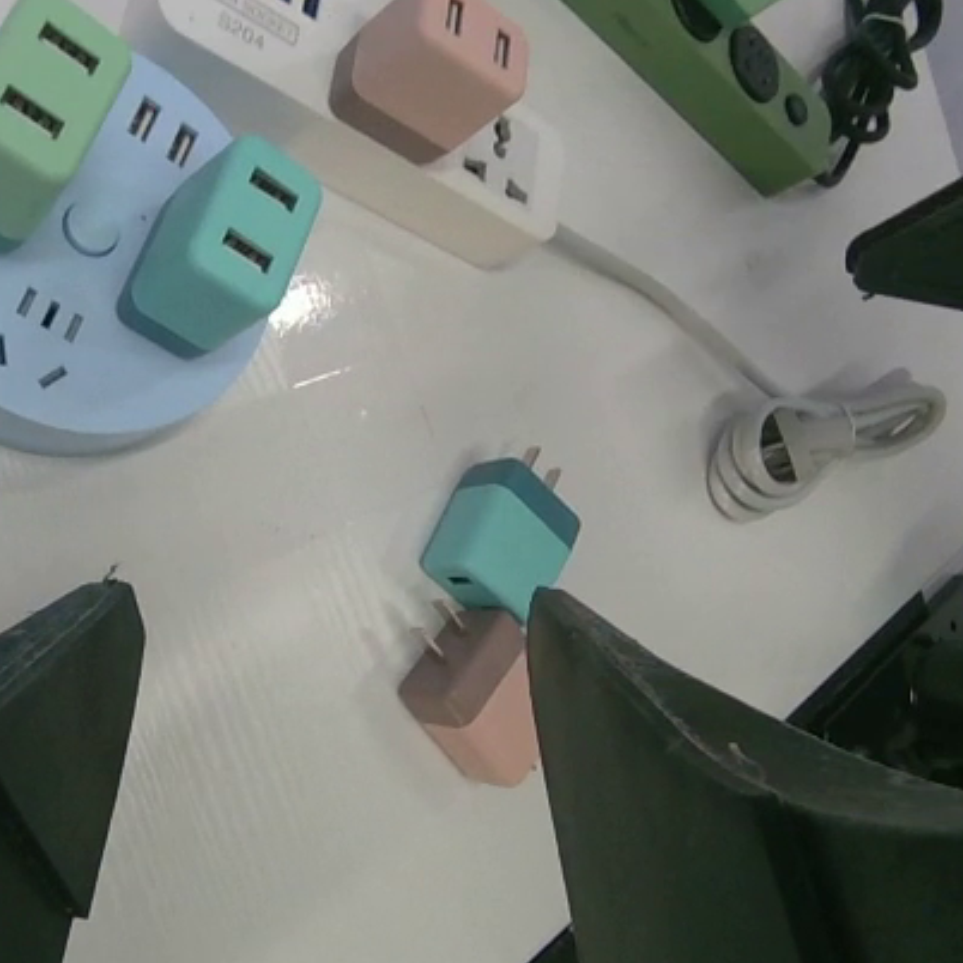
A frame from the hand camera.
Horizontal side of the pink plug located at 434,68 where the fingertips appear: left
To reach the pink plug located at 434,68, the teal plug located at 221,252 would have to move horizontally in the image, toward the right.
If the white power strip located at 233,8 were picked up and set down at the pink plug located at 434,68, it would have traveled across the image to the right.
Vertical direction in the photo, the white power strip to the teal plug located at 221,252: down.
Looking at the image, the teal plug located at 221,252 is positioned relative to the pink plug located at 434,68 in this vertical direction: down.
